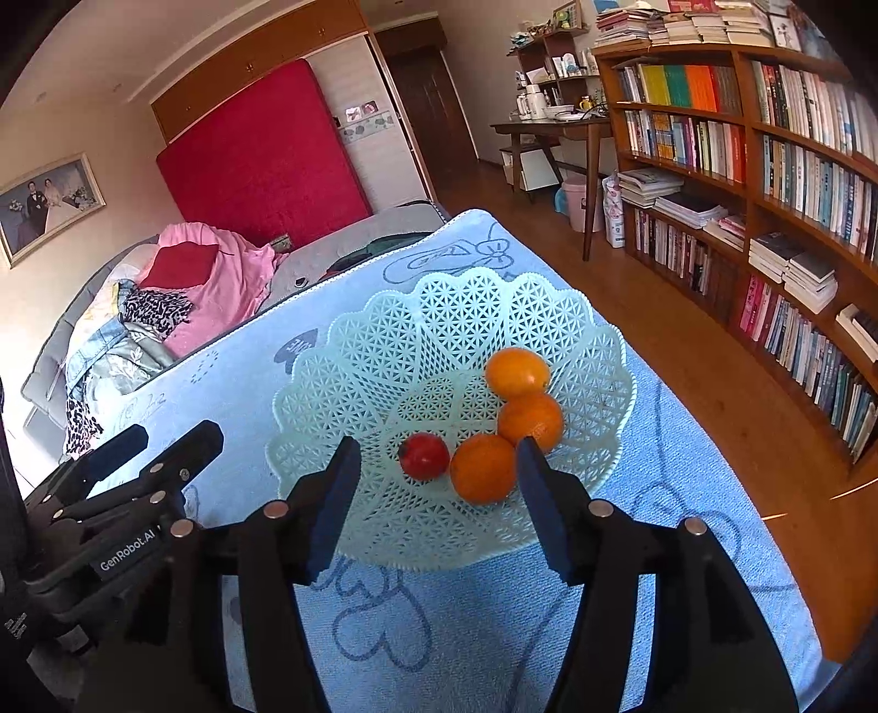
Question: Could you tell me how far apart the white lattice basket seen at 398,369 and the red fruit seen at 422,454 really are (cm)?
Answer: About 9.4 centimeters apart.

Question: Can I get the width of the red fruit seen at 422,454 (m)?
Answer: Best guess: 0.028 meters.

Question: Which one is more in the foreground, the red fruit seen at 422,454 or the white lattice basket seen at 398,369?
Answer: The nearer one is the red fruit.

